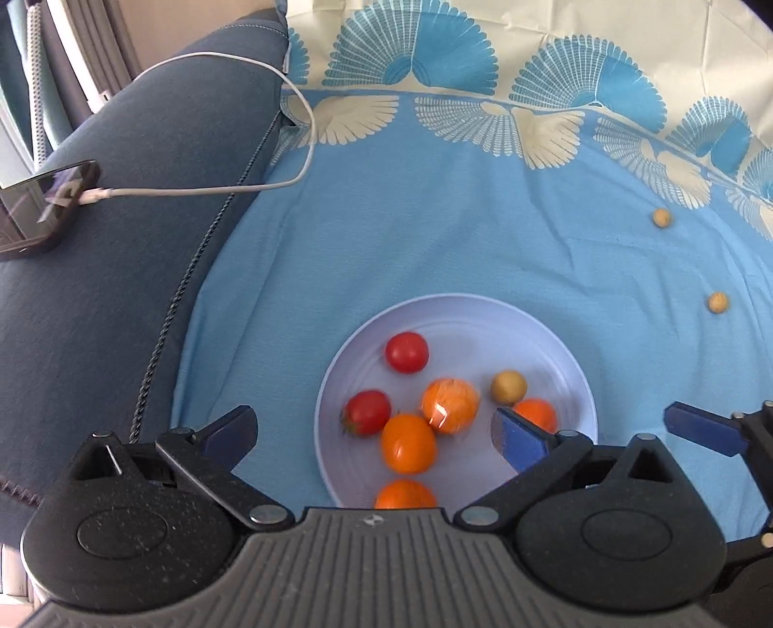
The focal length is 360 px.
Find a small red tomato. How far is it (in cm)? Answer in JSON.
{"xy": [406, 351], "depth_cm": 25.0}
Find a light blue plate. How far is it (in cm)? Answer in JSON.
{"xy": [476, 336], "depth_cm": 27.2}
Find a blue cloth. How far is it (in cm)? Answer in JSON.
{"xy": [395, 214], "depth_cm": 35.1}
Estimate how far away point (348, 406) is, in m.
0.229
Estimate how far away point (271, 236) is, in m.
0.337
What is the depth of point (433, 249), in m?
0.326
